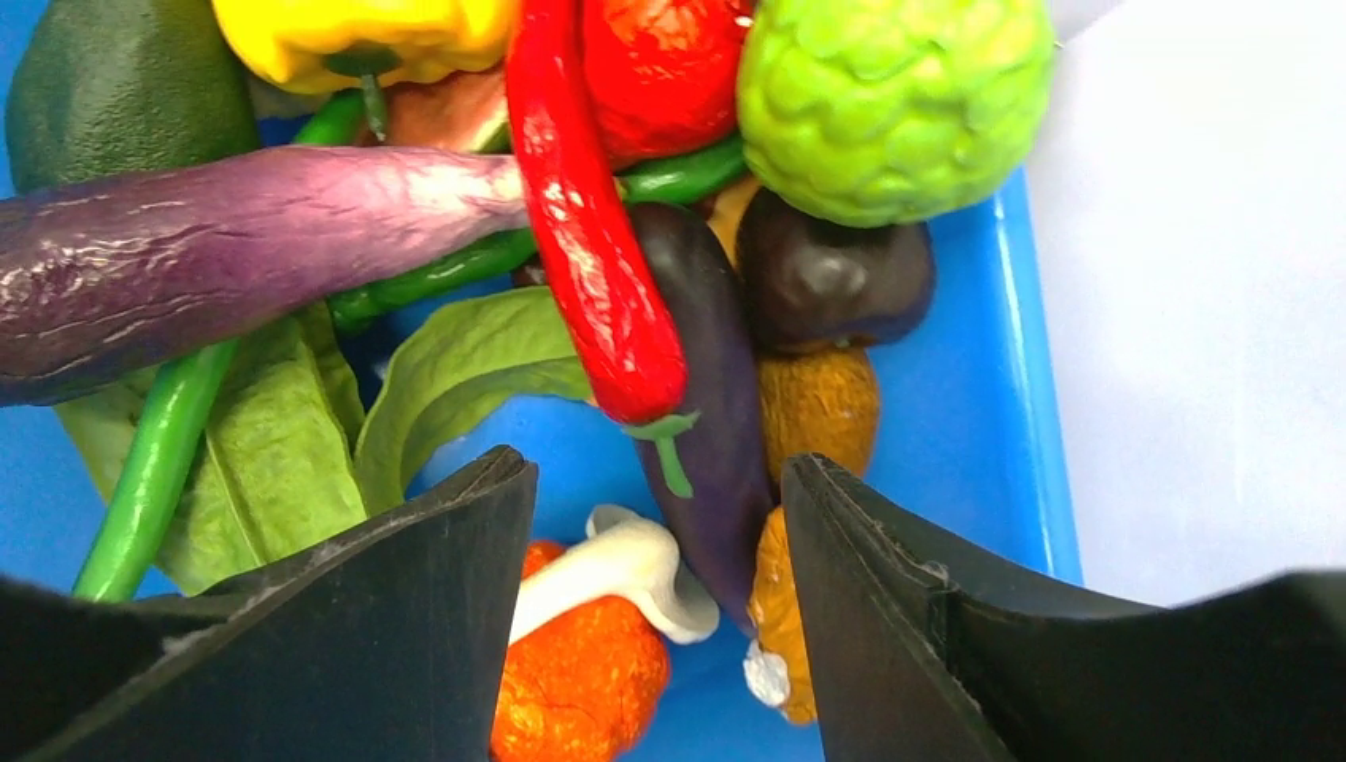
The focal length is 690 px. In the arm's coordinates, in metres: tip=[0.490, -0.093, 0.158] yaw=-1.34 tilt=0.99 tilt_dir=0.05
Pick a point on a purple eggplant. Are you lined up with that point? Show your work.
Purple eggplant: at (156, 261)
Spot straight below the gripper: (571, 452)
Offset right in the image ~ -0.106 m
Offset up in the image ~ 0.041 m
Image right, in the arm's axes = (cos(yaw), sin(yaw)) = (cos(-1.34), sin(-1.34)) = (0.229, -0.973)
Image up, in the arm's axes = (-sin(yaw), cos(yaw)) = (0.973, 0.229)
Move = offset right * image right + offset up * image up = -0.106 * (0.229, -0.973) + 0.041 * (0.973, 0.229) = (0.016, 0.113) m
Target = tip + move = (0.490, -0.093) + (0.016, 0.113) = (0.506, 0.020) m
Distance to move = sqrt(0.016**2 + 0.113**2) = 0.114 m
Lined up (within 0.02 m)? 0.114 >= 0.02, so no
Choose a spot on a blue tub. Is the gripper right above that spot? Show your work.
Blue tub: at (969, 464)
Spot straight below the gripper: (571, 452)
Offset right in the image ~ 0.114 m
Offset up in the image ~ -0.002 m
Image right, in the arm's axes = (cos(yaw), sin(yaw)) = (cos(-1.34), sin(-1.34)) = (0.229, -0.973)
Image up, in the arm's axes = (-sin(yaw), cos(yaw)) = (0.973, 0.229)
Move = offset right * image right + offset up * image up = 0.114 * (0.229, -0.973) + (-0.002) * (0.973, 0.229) = (0.024, -0.111) m
Target = tip + move = (0.490, -0.093) + (0.024, -0.111) = (0.514, -0.204) m
Distance to move = sqrt(0.024**2 + (-0.111)**2) = 0.114 m
Lined up (within 0.02 m)? 0.114 >= 0.02, so no
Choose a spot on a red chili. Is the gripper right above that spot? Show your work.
Red chili: at (610, 300)
Spot straight below the gripper: (571, 452)
Offset right in the image ~ -0.008 m (measured parallel to the ground, though from here the point appears right of the landing spot)
Offset up in the image ~ 0.038 m
Image right, in the arm's axes = (cos(yaw), sin(yaw)) = (cos(-1.34), sin(-1.34)) = (0.229, -0.973)
Image up, in the arm's axes = (-sin(yaw), cos(yaw)) = (0.973, 0.229)
Move = offset right * image right + offset up * image up = -0.008 * (0.229, -0.973) + 0.038 * (0.973, 0.229) = (0.035, 0.016) m
Target = tip + move = (0.490, -0.093) + (0.035, 0.016) = (0.525, -0.077) m
Distance to move = sqrt(0.035**2 + 0.016**2) = 0.038 m
Lined up (within 0.02 m)? 0.038 >= 0.02, so no
